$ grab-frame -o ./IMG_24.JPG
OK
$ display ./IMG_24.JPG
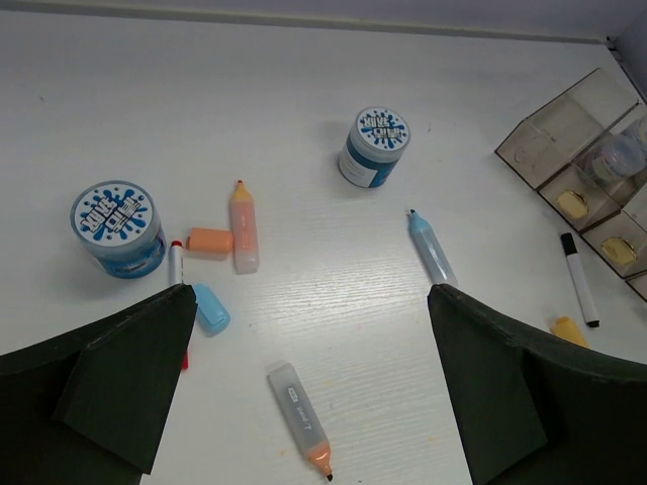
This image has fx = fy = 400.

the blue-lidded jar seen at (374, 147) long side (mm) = 89
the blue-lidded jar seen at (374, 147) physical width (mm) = 63
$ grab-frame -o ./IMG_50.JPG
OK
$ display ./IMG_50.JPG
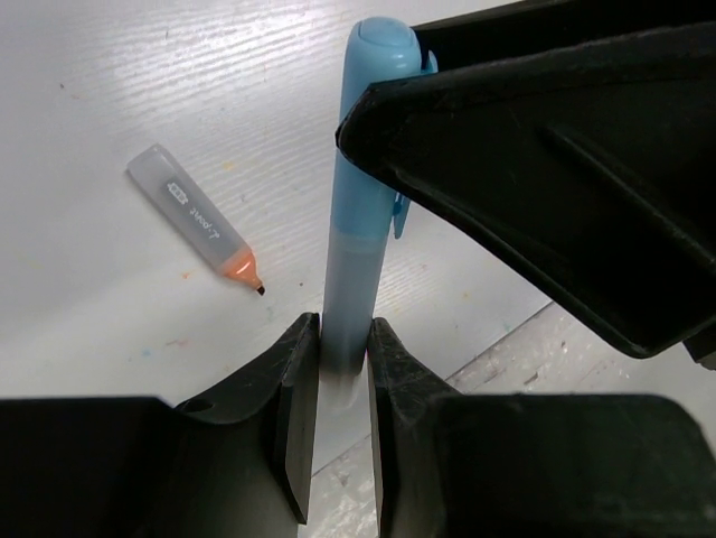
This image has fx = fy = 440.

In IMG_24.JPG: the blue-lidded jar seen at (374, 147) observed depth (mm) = 412
